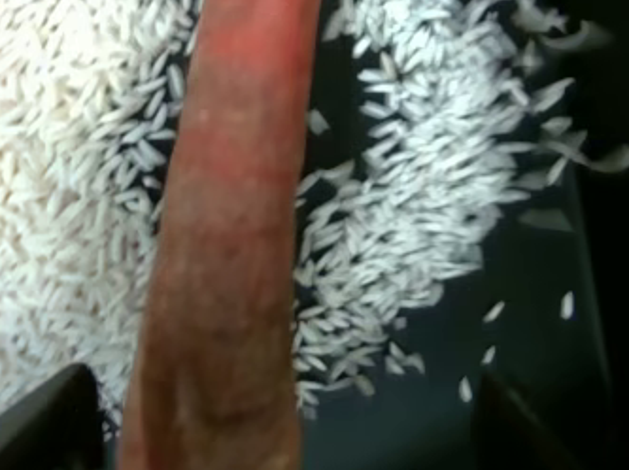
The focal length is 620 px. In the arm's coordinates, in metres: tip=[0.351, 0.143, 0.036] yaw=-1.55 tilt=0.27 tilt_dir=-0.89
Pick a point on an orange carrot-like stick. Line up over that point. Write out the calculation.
Orange carrot-like stick: pixel (233, 216)
Where the gripper would land: (269, 346)
Gap right in the image ≈ -0.006 m
Gap up in the image ≈ 0.023 m
Image right, in the arm's axes = (cos(yaw), sin(yaw)) = (cos(-1.55), sin(-1.55)) = (0.021, -1.000)
Image up, in the arm's axes = (-sin(yaw), cos(yaw)) = (1.000, 0.021)
Move = gap right × image right + gap up × image up = -0.006 × (0.021, -1.000) + 0.023 × (1.000, 0.021) = (0.023, 0.006) m
Target = tip + move = (0.351, 0.143) + (0.023, 0.006) = (0.374, 0.149) m
Distance to move = √(0.023² + 0.006²) = 0.024 m
Already lined up (within 0.02 m)? 0.024 ≥ 0.02, so no
